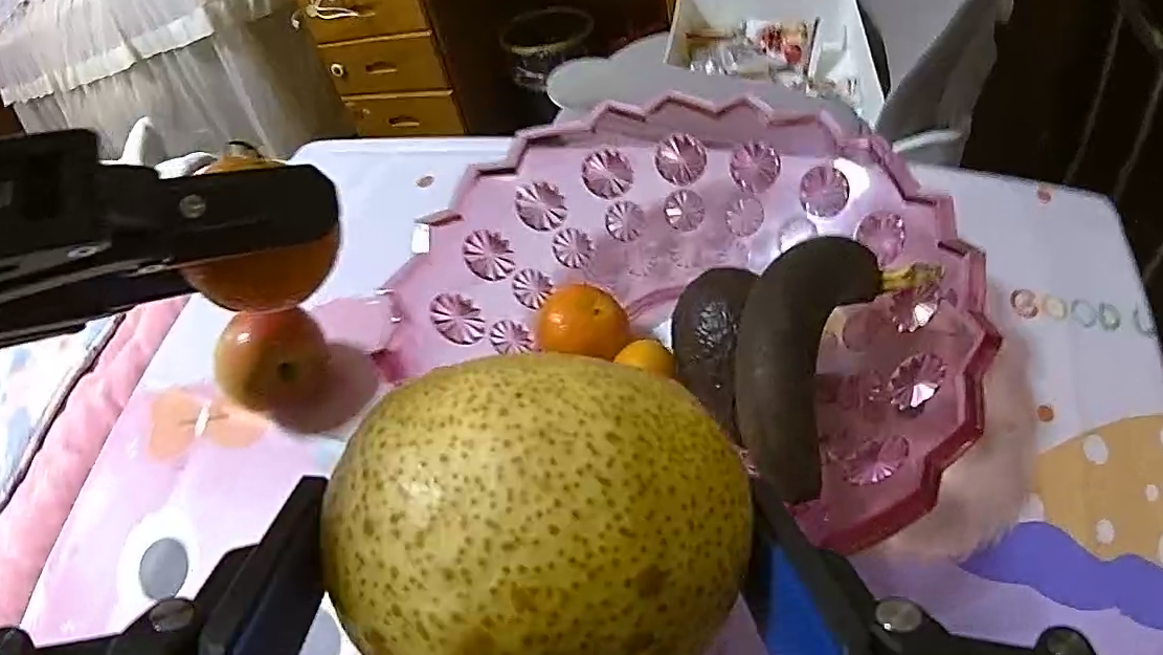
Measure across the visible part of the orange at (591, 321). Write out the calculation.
Physical size ~ 4.4 cm
Endpoints: (538, 314), (628, 326)
Size in the image = sqrt((628 - 538)**2 + (326 - 314)**2) = 91 px
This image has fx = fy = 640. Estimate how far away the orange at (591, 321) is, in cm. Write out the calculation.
Distance = focal length * physical size / size in the image = 640 * 4.4 / 91 = 30.9 cm
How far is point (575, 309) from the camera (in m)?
0.309
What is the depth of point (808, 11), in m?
0.752
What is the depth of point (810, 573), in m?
0.085
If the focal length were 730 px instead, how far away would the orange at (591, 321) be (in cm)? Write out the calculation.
Distance = focal length * physical size / size in the image = 730 * 4.4 / 91 = 35.3 cm
